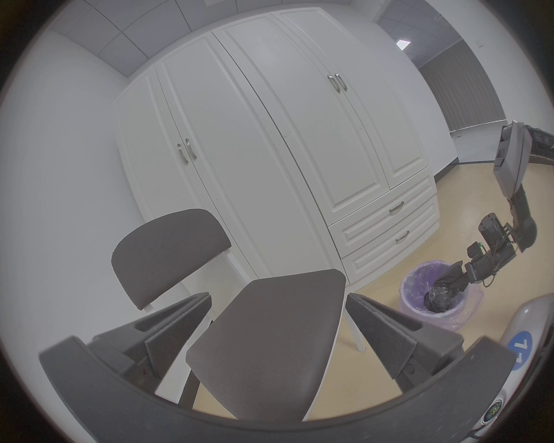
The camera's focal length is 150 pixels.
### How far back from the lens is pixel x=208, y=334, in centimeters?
33.8 cm

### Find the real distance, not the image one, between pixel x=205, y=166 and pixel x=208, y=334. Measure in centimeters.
62.9 cm

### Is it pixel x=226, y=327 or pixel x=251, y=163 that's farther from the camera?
pixel x=251, y=163

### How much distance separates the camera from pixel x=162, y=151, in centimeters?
56.6 cm

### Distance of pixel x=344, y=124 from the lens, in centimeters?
58.4 cm

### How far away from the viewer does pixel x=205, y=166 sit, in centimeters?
59.4 cm

